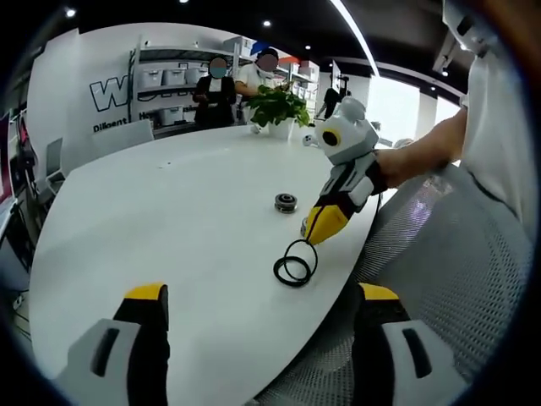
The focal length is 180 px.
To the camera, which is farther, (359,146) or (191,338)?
(359,146)

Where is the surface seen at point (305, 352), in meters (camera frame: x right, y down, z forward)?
(0.037, 0.141, 0.127)

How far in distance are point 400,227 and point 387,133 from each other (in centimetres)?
551.4

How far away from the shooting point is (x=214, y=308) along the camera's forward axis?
16.0cm

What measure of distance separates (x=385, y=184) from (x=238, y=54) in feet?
9.184

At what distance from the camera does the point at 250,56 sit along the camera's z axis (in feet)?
7.885

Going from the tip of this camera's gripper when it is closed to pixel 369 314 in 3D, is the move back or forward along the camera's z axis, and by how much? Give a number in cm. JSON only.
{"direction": "back", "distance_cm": 5.0}

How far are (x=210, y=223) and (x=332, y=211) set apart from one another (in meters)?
0.192

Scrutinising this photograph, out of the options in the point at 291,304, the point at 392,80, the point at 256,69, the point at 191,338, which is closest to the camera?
the point at 191,338

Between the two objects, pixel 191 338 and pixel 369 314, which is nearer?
pixel 369 314

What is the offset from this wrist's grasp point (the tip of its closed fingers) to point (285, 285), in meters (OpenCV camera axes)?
(0.018, 0.033, 0.078)

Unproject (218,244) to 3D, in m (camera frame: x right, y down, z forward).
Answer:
(-0.068, 0.053, 0.243)

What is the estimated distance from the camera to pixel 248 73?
4.493ft

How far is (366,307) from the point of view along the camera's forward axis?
0.234 ft

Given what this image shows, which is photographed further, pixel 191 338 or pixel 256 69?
pixel 256 69

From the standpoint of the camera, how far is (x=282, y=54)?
316.0 centimetres

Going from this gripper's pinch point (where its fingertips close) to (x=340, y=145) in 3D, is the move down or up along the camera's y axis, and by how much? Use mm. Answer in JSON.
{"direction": "up", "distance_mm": 138}

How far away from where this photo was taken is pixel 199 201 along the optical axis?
334 millimetres

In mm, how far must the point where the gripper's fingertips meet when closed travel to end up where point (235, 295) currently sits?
82

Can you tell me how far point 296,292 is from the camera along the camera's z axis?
18.6 cm

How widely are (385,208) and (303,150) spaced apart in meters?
0.481

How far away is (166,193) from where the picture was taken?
35.5cm

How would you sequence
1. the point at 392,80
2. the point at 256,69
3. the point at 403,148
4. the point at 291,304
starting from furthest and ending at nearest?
the point at 392,80
the point at 256,69
the point at 403,148
the point at 291,304

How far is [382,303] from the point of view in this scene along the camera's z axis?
71 mm

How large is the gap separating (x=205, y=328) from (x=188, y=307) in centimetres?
3.1

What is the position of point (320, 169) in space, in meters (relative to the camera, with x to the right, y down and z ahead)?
(0.175, -0.120, 0.552)

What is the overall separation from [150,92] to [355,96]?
539.7 cm
